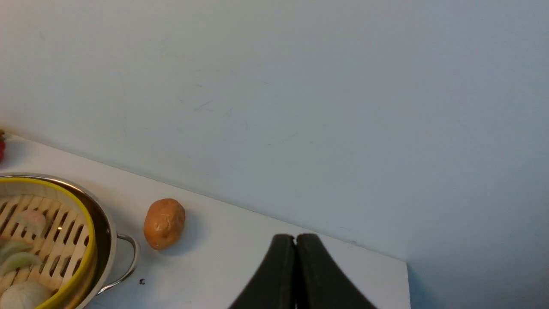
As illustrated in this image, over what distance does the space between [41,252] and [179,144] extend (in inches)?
9.84

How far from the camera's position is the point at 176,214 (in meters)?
0.588

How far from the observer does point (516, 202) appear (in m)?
0.569

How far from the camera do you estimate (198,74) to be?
1.773ft

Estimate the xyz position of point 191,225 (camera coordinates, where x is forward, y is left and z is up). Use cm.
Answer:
(64.3, 13.8, -11.0)

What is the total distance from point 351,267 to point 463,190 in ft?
0.736

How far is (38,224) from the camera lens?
0.489 metres

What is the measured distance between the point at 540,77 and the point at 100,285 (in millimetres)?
567

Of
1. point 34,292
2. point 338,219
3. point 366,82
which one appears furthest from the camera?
point 338,219

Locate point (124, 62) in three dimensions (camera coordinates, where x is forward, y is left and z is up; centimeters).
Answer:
(55.4, 21.3, 13.8)

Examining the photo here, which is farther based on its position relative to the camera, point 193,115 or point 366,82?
point 193,115

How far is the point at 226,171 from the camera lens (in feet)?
2.161

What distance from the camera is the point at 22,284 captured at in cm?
42.1

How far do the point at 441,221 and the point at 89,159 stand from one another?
2.025 ft

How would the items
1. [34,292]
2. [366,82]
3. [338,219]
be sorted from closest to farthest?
[34,292] < [366,82] < [338,219]

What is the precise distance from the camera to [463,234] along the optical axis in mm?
639

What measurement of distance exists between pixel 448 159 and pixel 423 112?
0.089 m

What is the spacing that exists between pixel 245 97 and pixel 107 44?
0.202 metres

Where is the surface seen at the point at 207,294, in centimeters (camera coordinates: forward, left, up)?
(56.9, 9.9, -19.6)

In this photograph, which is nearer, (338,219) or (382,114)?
(382,114)

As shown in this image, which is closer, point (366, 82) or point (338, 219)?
point (366, 82)

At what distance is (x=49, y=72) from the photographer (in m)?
0.595

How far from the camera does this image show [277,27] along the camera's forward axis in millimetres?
469
